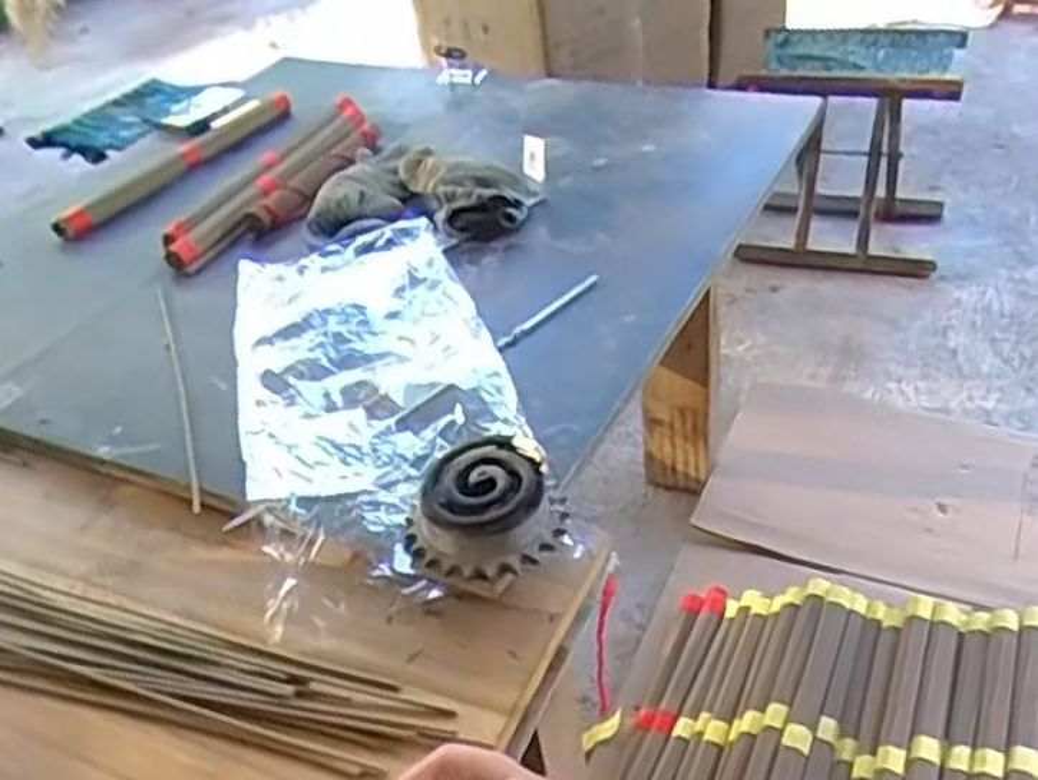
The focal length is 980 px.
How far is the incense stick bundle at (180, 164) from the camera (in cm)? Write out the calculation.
Edges: (55, 233), (287, 97)
True size ~ 28.6 cm
Apparent size = sqrt((287 - 55)**2 + (233 - 97)**2) = 269 px
Depth = focal length * true size / apparent size = 980 * 28.6 / 269 = 104.2 cm
